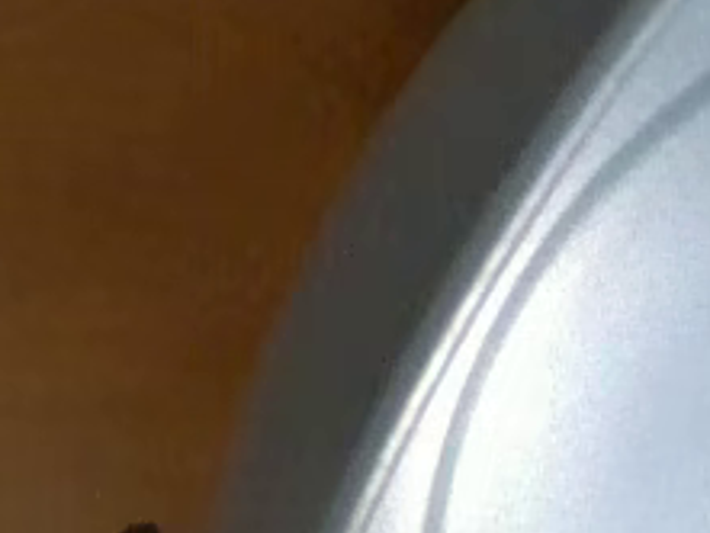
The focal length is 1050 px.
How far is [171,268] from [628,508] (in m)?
0.063

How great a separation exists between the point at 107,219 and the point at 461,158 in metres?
0.064

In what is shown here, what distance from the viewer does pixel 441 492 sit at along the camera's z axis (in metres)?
0.121

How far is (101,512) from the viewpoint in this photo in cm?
13.9

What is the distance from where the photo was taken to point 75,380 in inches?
5.24

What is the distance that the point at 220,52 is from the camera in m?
0.130

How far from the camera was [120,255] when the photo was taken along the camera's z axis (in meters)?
0.131

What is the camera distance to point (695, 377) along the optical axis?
13.3 cm

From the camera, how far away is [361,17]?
0.136 m

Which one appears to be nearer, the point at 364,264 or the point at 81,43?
the point at 364,264

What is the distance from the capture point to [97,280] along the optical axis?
5.15 inches

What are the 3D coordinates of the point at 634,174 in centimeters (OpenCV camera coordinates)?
(2.9, -1.0, 11.8)

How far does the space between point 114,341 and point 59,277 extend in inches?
0.45

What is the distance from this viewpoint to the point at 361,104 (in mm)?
139

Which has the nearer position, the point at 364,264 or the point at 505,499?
the point at 364,264

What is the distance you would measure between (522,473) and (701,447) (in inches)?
1.01

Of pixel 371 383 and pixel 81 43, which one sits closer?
pixel 371 383

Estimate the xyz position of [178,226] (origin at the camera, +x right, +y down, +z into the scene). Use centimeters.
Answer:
(-2.3, -0.5, 13.3)

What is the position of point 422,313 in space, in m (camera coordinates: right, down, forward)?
(0.004, 0.003, 0.073)

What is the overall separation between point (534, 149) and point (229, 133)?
66 mm

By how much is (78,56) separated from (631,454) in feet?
0.269
